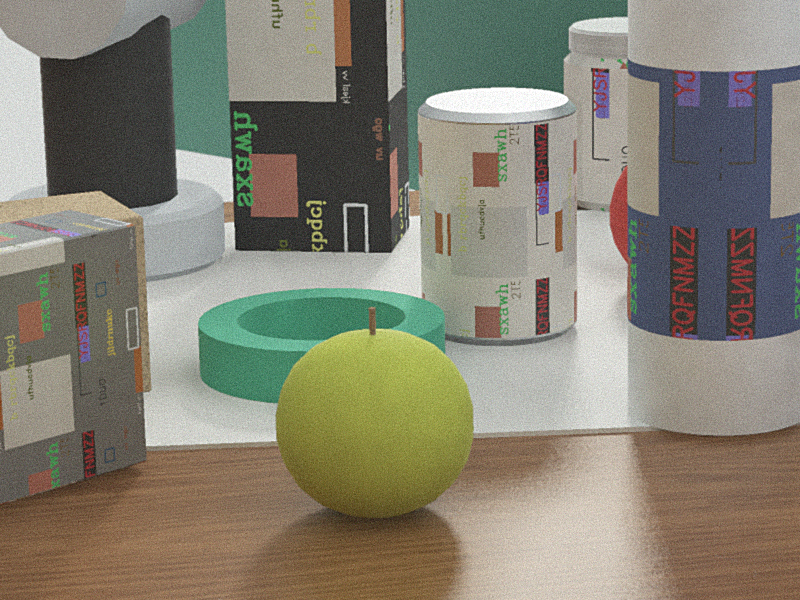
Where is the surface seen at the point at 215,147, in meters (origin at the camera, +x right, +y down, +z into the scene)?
(-0.489, -0.404, 6.512)

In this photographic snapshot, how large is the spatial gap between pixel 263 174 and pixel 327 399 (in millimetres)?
453

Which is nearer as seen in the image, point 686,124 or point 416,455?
point 416,455

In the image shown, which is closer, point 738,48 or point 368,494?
point 368,494

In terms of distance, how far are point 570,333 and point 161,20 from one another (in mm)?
287

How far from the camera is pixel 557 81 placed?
222.85 inches

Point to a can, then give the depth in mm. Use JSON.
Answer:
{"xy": [499, 214], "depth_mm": 1124}

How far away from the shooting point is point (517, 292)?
1.13 metres

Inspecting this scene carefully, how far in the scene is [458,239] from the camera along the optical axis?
3.714ft

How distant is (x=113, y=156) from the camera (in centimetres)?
128.0

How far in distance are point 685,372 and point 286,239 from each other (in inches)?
15.13

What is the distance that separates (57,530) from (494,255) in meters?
0.29

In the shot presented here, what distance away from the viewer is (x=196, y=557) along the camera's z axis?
88.5 centimetres

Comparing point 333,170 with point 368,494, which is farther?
point 333,170

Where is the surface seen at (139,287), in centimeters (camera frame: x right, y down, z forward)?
(-11.3, -0.5, 107.0)

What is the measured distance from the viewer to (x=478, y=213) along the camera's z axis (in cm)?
112.5

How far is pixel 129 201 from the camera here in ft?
4.22

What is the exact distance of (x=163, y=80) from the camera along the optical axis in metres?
1.29
